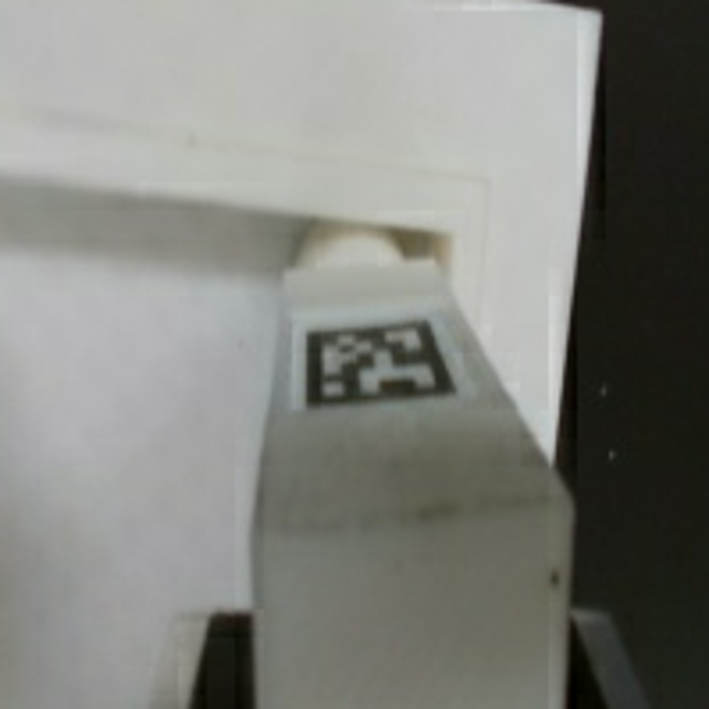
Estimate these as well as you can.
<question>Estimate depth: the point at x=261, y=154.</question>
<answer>11 cm</answer>
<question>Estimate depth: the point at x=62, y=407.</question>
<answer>15 cm</answer>
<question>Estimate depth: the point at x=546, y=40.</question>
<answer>11 cm</answer>
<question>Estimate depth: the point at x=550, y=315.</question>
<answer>12 cm</answer>
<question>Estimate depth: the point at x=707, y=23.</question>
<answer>14 cm</answer>
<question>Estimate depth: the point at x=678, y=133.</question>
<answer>15 cm</answer>
